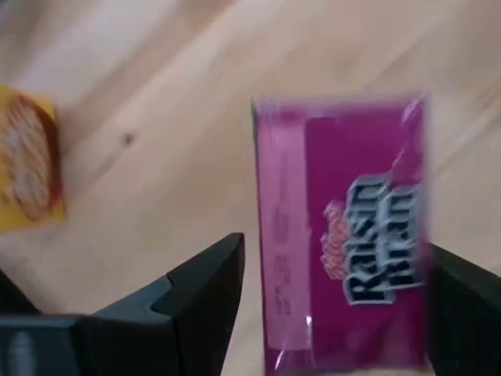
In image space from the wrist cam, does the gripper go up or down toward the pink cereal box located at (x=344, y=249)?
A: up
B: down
A: up
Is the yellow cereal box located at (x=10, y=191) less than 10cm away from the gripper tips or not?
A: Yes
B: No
B: No
